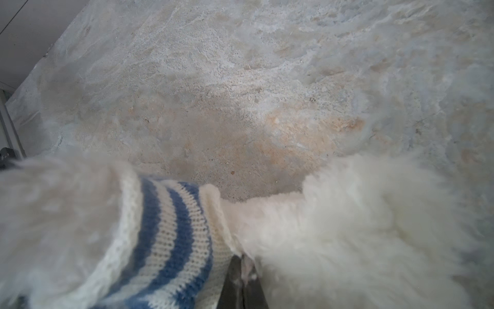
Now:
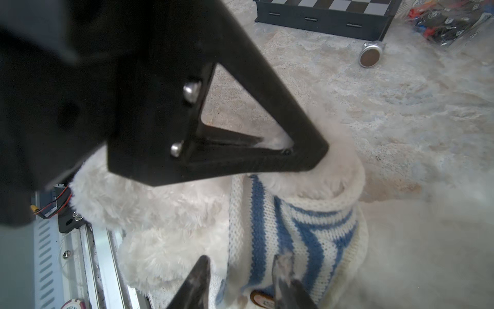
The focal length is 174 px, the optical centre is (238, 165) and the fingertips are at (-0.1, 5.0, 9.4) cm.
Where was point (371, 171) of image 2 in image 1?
[305, 117]
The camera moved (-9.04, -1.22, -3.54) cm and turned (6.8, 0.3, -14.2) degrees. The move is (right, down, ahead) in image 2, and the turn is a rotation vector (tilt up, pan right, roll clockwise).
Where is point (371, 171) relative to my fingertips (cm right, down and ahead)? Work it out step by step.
In image 1: (305, 117)
Lens distortion: small
With the camera's turn undone = (305, 117) rotated by (-6.8, -0.3, 14.2) degrees = (310, 156)
Shift in x = 310 − 371 = -61 px
Pixels from centre = 310 − 238 = 72 px
Depth = (focal length × move right − pixels from centre × move ahead) ÷ shift = (174 × (-9.04) − 72 × (-3.54)) ÷ (-61) = (-1572.96 − (-254.88)) ÷ (-61) = -1318.08 ÷ (-61) = 21.6 cm
Right of the camera ≈ 16.6 cm
Down from the camera ≈ 0.6 cm
Offset = (right, down, depth) − fingertips = (16.6, 0.6, 21.6) − (-0.1, 5.0, 9.4) = (16.7, -4.4, 12.2) cm
Between the fingers? no
